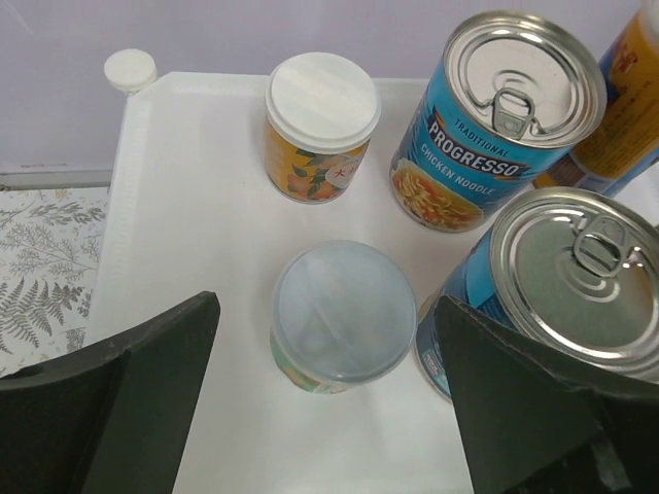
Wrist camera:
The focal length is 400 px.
Can u tell how long the short orange jar seen at (321, 128) is
Roughly is fine. Say it as you would aloud. Answer: four inches
Let me know whether the short orange jar seen at (321, 128) exceeds 1 inch in width. Yes or no? Answer: yes
Please compute the straight-line distance between the pale lid seen at (343, 314) and the short orange jar seen at (321, 128). Roughly is fine. Say it as you would aloud. Answer: four inches
